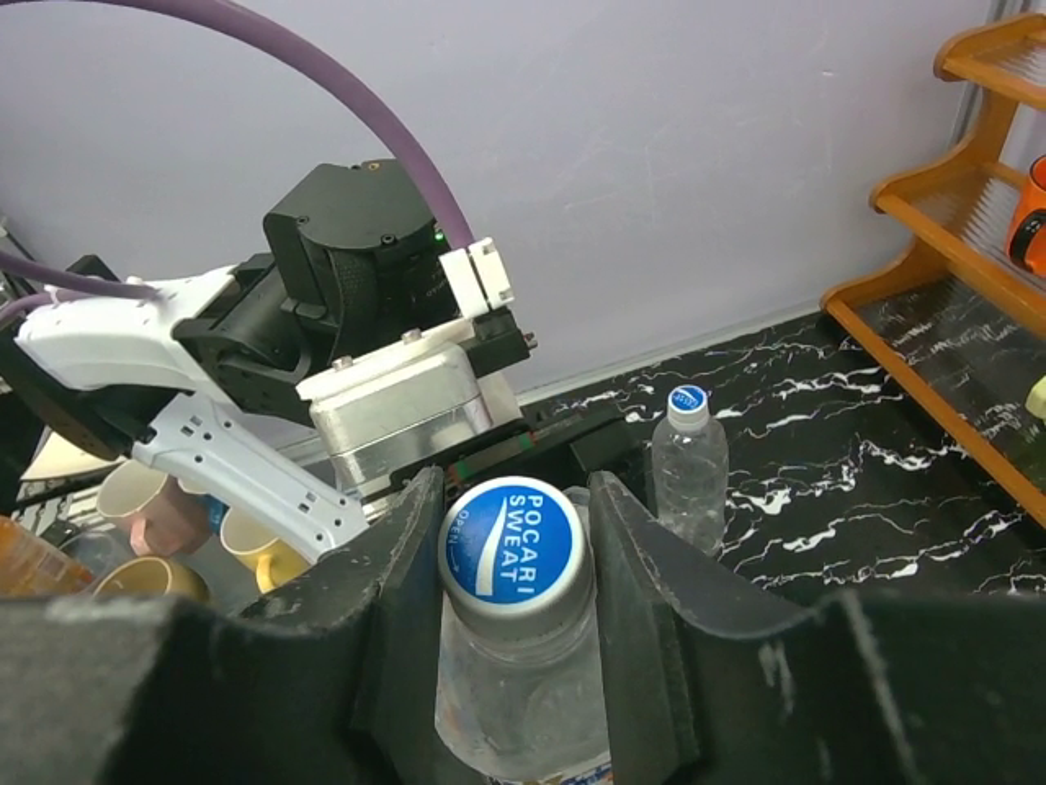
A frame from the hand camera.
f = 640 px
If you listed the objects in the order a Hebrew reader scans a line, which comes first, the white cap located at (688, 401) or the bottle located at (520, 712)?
the white cap

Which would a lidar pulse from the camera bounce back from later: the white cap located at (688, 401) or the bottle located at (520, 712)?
the white cap

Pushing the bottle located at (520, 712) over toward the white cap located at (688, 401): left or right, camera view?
right

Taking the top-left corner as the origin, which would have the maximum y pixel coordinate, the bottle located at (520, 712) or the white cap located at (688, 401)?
the bottle

